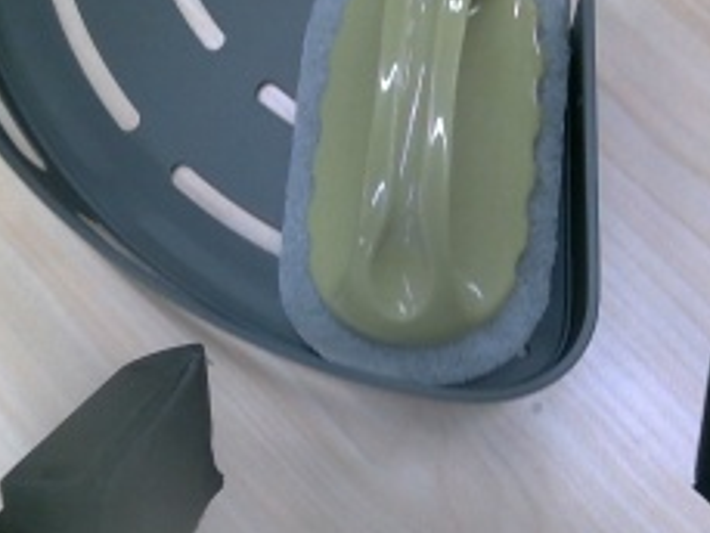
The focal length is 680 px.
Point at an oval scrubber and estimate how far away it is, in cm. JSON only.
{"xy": [432, 94], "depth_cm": 17.5}
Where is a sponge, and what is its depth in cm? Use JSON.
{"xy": [444, 351], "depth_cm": 18.5}
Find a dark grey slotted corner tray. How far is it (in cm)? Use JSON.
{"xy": [206, 131], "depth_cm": 22.9}
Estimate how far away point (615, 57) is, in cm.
21.9
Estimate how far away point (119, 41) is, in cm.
23.5
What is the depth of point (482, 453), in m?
0.21
